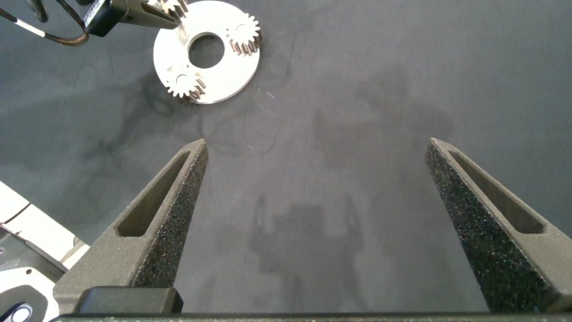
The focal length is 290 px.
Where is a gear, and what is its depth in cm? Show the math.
Location: (243, 34)
Endpoints: (235, 23), (257, 50)
Apparent size = sqrt((257 - 235)^2 + (50 - 23)^2) = 35 px
Real size: about 4.4 cm
Distance = focal length * real size / apparent size = 290 * 4.4 / 35 = 36.5 cm
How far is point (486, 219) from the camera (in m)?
0.085
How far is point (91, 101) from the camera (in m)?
0.377
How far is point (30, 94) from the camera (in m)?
0.383
